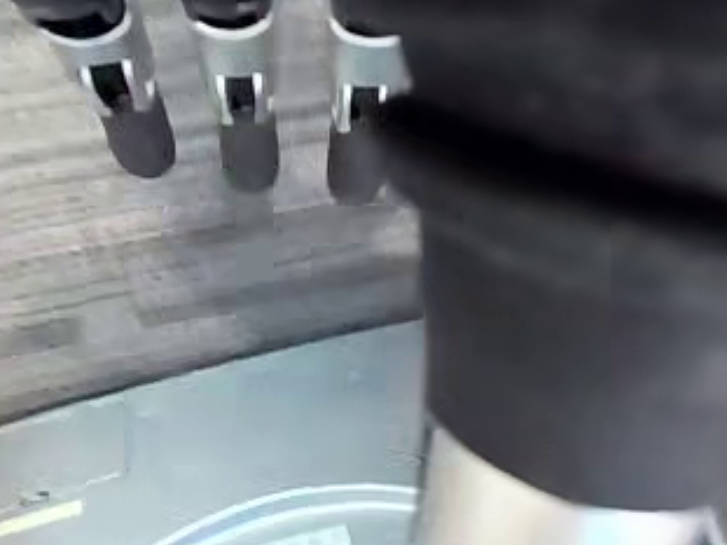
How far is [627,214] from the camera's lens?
0.050m

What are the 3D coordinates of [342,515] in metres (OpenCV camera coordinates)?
(-0.015, 0.159, 0.450)

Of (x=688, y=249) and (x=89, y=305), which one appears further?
(x=89, y=305)

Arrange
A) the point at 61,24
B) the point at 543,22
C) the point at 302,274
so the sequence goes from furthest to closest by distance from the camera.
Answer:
1. the point at 302,274
2. the point at 61,24
3. the point at 543,22

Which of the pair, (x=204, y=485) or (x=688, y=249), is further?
(x=204, y=485)

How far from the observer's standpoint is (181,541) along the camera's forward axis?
0.441 m

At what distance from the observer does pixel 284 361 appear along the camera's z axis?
1.906 ft

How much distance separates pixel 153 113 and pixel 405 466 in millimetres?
358

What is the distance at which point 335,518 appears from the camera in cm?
44.9

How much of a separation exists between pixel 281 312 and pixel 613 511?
0.582 metres

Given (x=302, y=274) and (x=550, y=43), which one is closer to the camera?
(x=550, y=43)

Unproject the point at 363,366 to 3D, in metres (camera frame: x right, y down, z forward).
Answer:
(-0.002, 0.077, 0.569)

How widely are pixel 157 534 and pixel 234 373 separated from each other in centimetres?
15.8

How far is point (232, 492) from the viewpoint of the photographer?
1.530 feet

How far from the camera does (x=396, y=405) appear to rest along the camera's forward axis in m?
0.528

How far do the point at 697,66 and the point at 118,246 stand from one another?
22.16 inches

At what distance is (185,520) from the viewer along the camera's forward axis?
0.451 meters

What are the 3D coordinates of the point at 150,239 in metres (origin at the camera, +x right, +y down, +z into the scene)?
(-0.176, -0.026, 0.568)

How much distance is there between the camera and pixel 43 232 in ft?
1.773

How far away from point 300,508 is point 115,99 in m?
0.362

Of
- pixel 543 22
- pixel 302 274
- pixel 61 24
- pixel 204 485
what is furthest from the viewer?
pixel 302 274

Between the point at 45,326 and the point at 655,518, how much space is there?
23.47 inches

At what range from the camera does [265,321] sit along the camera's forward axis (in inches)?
25.13
